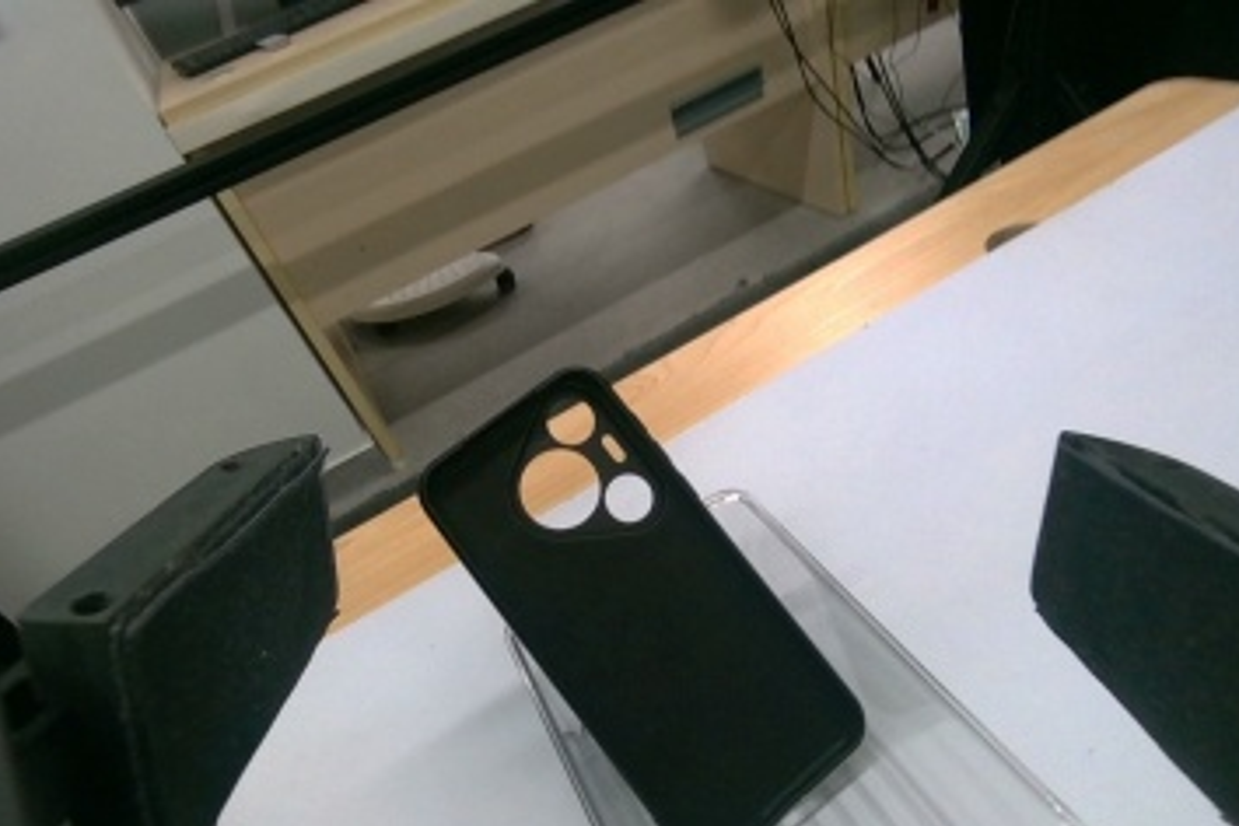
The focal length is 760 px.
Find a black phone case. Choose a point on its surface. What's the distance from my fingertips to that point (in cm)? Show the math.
Where the fingertips would meet: at (666, 469), depth: about 11.4 cm
Black phone case: at (715, 705), depth: about 25.9 cm
Forward = object depth - fingertip depth = 25.9 - 11.4 = 14.5 cm
Right of the fingertips: about 3.0 cm
Down from the fingertips: about 9.0 cm
Total distance = sqrt(forward^2 + right^2 + down^2) = sqrt(14.5^2 + 3.0^2 + 9.0^2) = 17.3 cm
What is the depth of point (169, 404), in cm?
127.7
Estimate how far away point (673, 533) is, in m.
0.27
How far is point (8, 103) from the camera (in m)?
1.00
